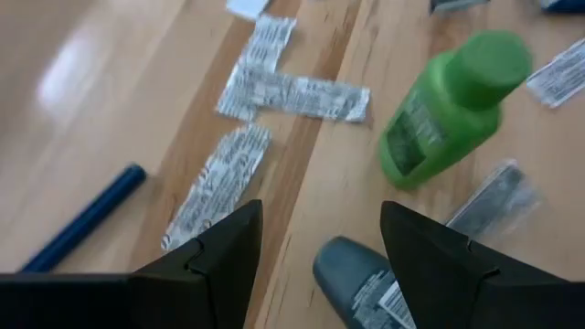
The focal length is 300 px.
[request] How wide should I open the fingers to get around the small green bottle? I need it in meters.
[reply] I'd estimate 0.037 metres.
